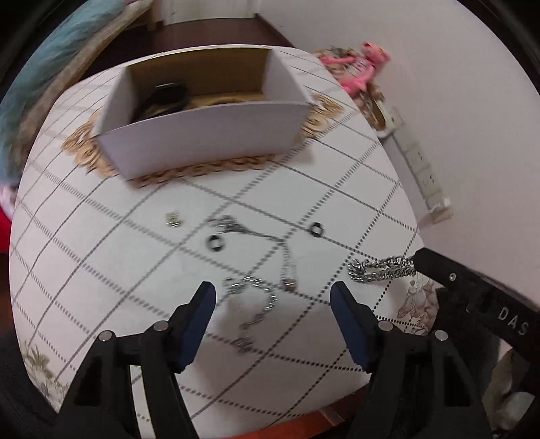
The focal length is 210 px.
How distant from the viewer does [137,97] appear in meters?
0.173

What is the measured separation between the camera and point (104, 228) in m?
0.148

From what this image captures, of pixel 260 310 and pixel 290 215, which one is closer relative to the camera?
pixel 260 310

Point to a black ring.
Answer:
(215, 242)

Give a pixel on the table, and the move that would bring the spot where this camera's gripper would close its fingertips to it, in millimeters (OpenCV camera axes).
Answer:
(111, 236), offset (-147, -28, 18)

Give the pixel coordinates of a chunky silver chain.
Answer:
[381, 268]

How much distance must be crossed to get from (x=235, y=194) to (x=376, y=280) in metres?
0.158

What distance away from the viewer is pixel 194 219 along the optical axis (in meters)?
0.171

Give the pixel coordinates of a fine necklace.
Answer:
(260, 236)

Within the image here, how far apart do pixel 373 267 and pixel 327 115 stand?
0.210 metres

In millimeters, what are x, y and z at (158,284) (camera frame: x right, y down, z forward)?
(-93, 45, 148)

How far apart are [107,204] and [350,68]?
0.867 m

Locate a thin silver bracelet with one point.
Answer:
[272,300]

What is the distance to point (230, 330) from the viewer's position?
150mm

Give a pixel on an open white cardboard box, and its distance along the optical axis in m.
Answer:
(209, 131), 0.148 m

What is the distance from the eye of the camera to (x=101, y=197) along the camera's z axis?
15.5 cm

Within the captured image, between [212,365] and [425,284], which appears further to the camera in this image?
[425,284]

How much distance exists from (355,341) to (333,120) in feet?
0.891

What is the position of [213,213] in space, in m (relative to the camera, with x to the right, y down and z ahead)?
(-0.051, -0.014, 0.176)

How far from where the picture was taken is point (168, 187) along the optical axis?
0.175m

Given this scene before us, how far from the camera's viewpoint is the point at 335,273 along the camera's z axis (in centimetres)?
18.3

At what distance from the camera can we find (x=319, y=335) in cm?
16.2

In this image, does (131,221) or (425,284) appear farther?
(425,284)
